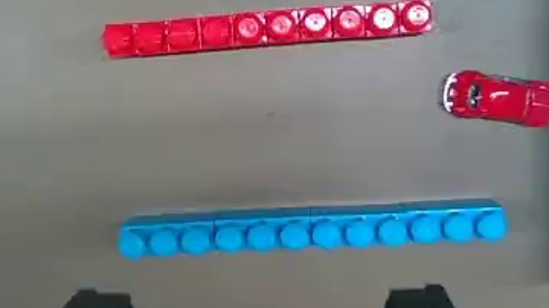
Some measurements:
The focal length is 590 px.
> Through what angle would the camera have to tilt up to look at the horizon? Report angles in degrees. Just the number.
79
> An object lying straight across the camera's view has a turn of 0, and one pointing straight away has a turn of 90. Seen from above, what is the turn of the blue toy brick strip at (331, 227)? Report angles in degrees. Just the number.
3
